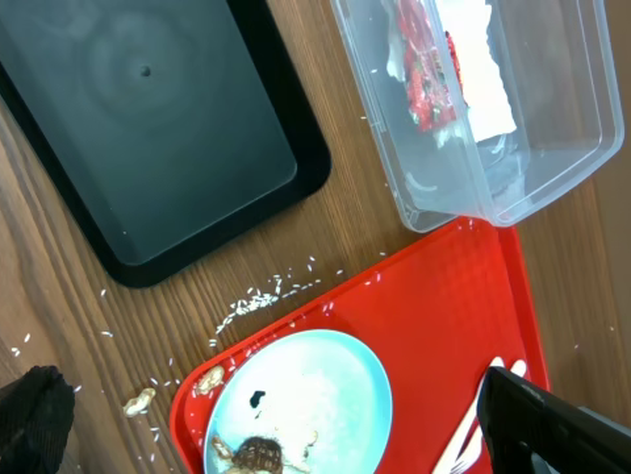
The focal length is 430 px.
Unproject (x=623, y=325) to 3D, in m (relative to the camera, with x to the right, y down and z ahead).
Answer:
(0.433, 0.125, 0.640)

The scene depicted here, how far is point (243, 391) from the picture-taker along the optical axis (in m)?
0.355

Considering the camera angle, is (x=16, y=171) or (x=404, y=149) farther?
(x=404, y=149)

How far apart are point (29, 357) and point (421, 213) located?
358 mm

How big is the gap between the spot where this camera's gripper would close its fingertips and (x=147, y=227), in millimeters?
251

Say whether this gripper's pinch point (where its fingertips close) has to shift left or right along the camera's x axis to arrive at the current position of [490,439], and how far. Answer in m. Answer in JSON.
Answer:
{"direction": "right", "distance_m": 0.047}

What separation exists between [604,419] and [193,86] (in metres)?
0.697

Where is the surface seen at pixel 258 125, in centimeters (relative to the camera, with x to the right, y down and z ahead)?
(-4.8, -9.2, 35.0)

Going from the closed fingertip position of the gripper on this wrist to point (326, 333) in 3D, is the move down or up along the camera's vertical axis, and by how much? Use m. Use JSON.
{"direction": "down", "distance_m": 0.052}

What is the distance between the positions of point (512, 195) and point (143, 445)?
37.7 cm

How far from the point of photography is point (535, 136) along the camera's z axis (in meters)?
0.470

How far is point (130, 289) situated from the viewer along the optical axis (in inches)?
12.26

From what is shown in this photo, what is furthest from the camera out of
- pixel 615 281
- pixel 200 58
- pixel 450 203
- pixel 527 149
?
pixel 615 281

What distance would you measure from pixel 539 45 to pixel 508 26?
0.038m

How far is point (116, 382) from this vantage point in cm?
31.2

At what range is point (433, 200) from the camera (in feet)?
1.337

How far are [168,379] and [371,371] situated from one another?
0.188 meters

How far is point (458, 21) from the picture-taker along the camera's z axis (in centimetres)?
41.9

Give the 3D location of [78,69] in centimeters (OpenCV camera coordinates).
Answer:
(-16.5, -11.7, 28.1)

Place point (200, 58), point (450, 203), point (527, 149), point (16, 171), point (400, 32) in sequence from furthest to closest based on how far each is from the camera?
1. point (527, 149)
2. point (450, 203)
3. point (400, 32)
4. point (200, 58)
5. point (16, 171)

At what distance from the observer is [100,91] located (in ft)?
0.949

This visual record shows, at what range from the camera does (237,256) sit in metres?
0.351

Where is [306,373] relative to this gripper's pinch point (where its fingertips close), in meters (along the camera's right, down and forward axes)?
(0.002, 0.088, 0.288)

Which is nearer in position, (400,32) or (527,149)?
(400,32)

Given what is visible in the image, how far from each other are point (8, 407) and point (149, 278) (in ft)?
0.830

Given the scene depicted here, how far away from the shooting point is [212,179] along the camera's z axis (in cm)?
33.4

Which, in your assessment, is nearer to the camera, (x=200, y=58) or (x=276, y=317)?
(x=200, y=58)
